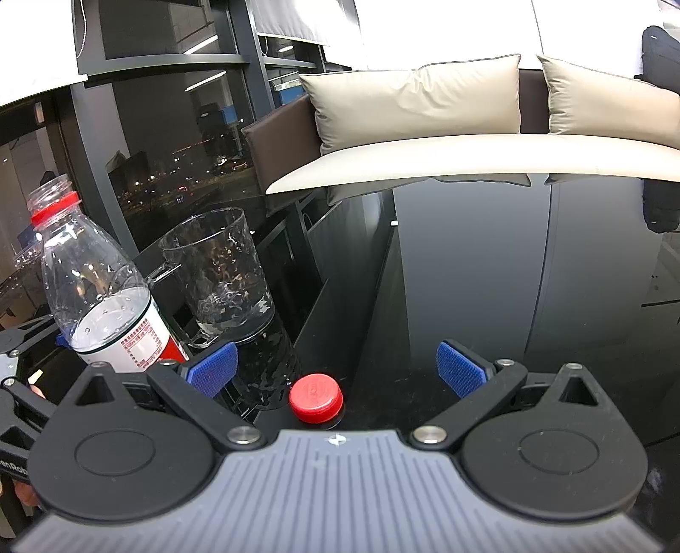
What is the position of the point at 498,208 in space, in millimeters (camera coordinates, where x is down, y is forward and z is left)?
(-91, 403, -222)

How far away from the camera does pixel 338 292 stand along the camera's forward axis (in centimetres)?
31.4

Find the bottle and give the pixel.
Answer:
(97,289)

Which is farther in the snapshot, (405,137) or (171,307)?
(405,137)

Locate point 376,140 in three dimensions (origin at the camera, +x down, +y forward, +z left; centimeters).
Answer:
(-53.9, 121.0, -14.4)

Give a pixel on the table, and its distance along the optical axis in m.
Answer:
[467,263], 0.309 m

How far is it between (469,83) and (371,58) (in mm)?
479

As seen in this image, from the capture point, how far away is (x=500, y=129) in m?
1.048

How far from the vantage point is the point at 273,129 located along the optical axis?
99.1 cm

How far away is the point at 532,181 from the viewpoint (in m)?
0.470

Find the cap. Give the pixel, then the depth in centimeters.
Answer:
[315,397], 19.7 centimeters

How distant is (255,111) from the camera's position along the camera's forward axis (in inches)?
75.88

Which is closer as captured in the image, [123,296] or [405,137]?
[123,296]

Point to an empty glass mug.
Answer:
[216,272]

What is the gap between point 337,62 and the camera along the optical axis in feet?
8.397

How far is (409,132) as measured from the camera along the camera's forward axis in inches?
45.35

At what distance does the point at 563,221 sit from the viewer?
33.6 cm

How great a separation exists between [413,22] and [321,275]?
1322 millimetres

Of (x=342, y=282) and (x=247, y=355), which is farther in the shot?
(x=342, y=282)

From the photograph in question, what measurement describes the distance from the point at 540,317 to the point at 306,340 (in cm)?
19.9

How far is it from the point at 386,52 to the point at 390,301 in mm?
1336
